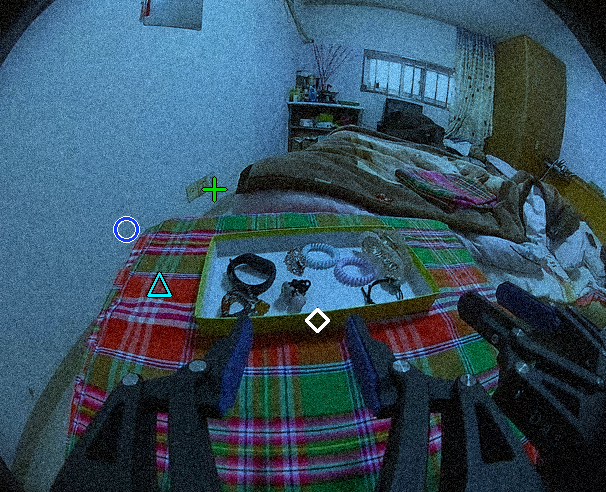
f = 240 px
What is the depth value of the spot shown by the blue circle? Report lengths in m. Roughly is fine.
0.78 m

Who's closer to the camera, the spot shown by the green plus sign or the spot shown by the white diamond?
The spot shown by the white diamond

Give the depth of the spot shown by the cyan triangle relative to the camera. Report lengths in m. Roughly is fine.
0.28 m

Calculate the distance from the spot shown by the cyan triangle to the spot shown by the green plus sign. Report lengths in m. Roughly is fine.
1.19 m

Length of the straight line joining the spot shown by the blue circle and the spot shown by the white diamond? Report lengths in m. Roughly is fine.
0.94 m

